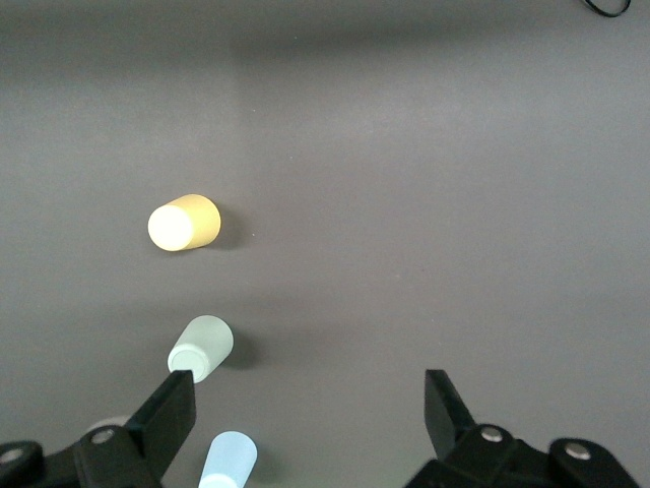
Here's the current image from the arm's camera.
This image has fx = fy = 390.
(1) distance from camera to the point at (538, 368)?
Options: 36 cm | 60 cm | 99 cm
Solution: 60 cm
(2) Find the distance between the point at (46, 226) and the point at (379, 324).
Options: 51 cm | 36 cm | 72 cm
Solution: 51 cm
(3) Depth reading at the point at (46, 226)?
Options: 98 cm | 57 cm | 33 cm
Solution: 57 cm
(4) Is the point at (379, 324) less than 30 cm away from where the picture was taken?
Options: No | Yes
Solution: No
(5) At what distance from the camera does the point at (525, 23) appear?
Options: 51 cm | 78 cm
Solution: 51 cm
